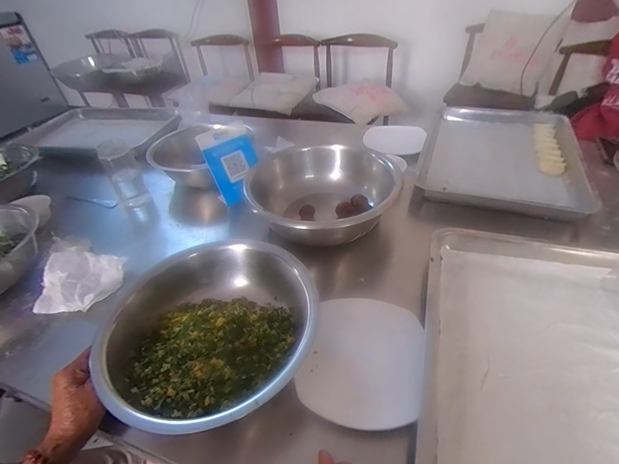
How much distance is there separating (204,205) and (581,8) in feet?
4.772

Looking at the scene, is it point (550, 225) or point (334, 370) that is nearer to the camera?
point (334, 370)

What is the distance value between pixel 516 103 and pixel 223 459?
6.823 ft

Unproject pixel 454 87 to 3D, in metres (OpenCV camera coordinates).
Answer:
(0.845, -0.842, 1.905)

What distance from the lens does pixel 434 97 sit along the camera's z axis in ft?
7.009

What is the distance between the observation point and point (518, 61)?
171.8 centimetres

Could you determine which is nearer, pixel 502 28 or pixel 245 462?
pixel 245 462

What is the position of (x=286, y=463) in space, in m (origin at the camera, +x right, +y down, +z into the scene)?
(-0.030, 0.310, 0.438)

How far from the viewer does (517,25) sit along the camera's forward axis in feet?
5.450

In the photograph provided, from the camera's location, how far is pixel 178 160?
3.418 ft

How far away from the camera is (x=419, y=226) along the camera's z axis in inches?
30.58

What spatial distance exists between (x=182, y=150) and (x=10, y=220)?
0.463 metres

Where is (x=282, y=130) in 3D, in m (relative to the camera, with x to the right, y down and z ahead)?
(-0.096, -0.366, 1.177)

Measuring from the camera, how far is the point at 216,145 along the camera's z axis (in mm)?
746

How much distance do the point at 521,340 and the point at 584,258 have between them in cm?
19.6

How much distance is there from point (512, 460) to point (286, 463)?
273 millimetres

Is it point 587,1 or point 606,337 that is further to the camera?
point 587,1

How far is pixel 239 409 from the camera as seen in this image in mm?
341

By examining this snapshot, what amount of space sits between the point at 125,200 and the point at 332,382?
0.698 m

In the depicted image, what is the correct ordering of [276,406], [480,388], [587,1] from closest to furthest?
[480,388] < [276,406] < [587,1]

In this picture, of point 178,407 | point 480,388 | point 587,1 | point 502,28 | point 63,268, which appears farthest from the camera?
point 502,28

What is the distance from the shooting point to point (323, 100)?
5.690 ft

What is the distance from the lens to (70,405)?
0.387 meters
